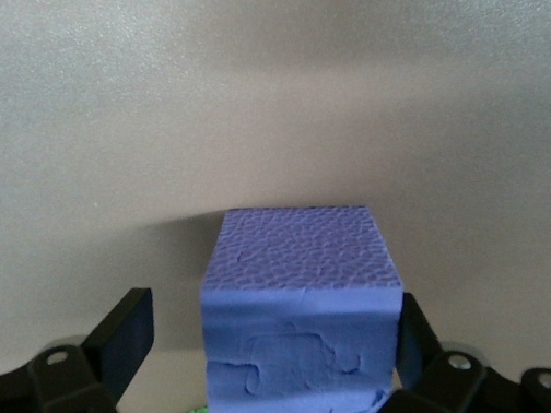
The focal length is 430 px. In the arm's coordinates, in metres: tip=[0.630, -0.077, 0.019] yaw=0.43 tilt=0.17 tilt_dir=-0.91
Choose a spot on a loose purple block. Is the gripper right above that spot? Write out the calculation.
Loose purple block: pixel (301, 320)
Spot straight below the gripper: (271, 315)
Error right in the image ~ 0.010 m
Error up in the image ~ 0.022 m
Image right, in the arm's axes = (cos(yaw), sin(yaw)) = (cos(0.43), sin(0.43)) = (0.909, 0.417)
Image up, in the arm's axes = (-sin(yaw), cos(yaw)) = (-0.417, 0.909)
Move = error right * image right + error up * image up = 0.010 * (0.909, 0.417) + 0.022 * (-0.417, 0.909) = (0.000, 0.024) m
New position = tip + move = (0.630, -0.077) + (0.000, 0.024) = (0.630, -0.053) m
Length of the move = sqrt(0.000**2 + 0.024**2) = 0.024 m
Lined up (within 0.02 m)? 0.024 >= 0.02, so no
